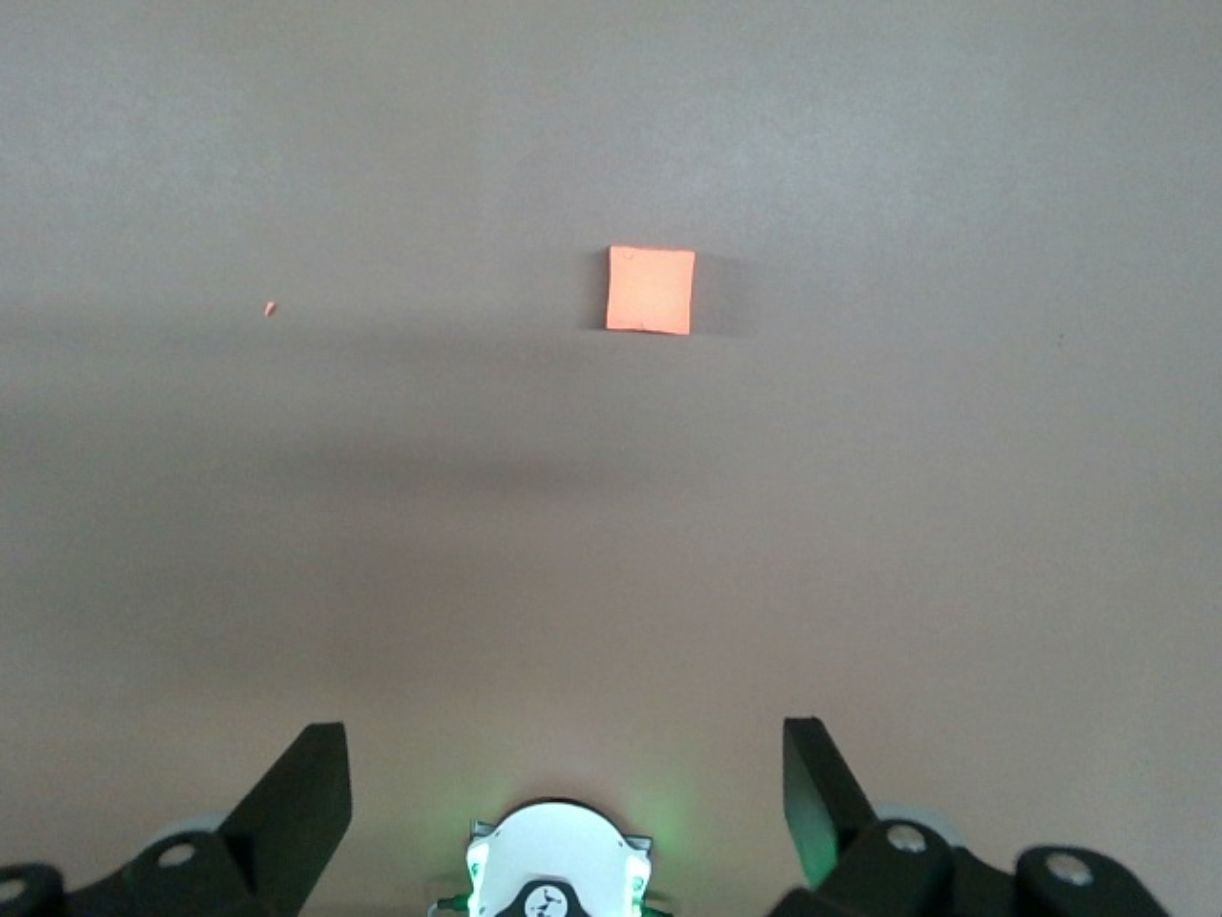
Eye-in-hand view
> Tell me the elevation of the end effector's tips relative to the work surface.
47.3 cm
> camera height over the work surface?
61.1 cm
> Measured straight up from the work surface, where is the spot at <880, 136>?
0.0 cm
